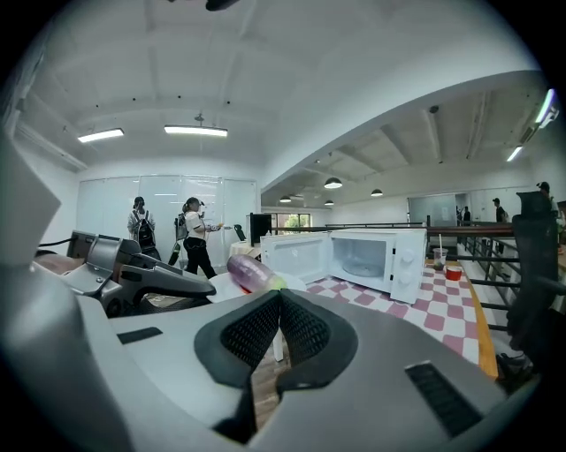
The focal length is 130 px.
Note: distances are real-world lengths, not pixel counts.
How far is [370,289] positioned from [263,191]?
3.75m

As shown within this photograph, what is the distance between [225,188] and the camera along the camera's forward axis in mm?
3445

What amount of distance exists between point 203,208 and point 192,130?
193.1 centimetres

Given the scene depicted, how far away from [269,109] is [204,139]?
189.1 cm

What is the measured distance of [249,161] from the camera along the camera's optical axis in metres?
3.64

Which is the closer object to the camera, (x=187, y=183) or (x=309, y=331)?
(x=309, y=331)

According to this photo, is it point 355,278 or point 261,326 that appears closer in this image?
point 261,326

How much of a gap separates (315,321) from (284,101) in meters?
3.37

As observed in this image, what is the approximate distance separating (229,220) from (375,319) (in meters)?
3.79

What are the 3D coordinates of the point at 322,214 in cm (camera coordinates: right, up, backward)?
(182.2, 38.8, -597.6)

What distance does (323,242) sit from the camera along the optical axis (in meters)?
0.66

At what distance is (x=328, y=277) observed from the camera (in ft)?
2.13

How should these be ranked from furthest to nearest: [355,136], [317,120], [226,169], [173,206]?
1. [226,169]
2. [173,206]
3. [317,120]
4. [355,136]

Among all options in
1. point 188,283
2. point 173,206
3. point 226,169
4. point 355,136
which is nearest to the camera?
point 188,283

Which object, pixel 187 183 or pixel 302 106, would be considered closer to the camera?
pixel 302 106

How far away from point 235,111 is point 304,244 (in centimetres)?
337.1

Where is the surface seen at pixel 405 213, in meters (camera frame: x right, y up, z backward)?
(4.439, 0.369, -3.830)

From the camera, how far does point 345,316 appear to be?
0.07 metres

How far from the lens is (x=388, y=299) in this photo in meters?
0.36

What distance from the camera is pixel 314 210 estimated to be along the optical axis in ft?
19.63

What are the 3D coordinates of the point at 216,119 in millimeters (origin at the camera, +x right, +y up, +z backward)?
(-1566, 2461, -2507)

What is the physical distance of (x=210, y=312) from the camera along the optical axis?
68mm

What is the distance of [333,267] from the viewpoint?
2.189ft
